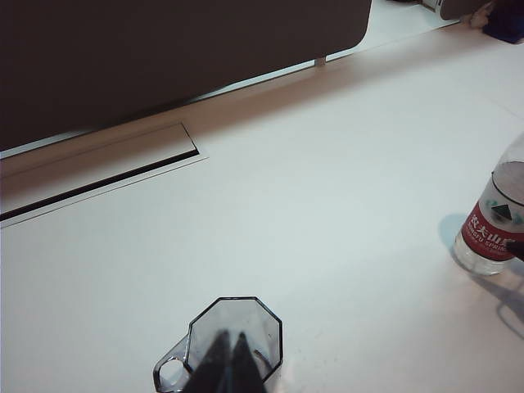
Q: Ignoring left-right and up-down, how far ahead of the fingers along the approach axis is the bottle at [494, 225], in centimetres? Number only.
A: 26
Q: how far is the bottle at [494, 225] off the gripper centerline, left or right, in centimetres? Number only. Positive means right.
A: 24
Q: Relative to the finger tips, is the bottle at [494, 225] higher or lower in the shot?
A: higher
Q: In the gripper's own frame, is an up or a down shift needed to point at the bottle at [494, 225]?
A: down
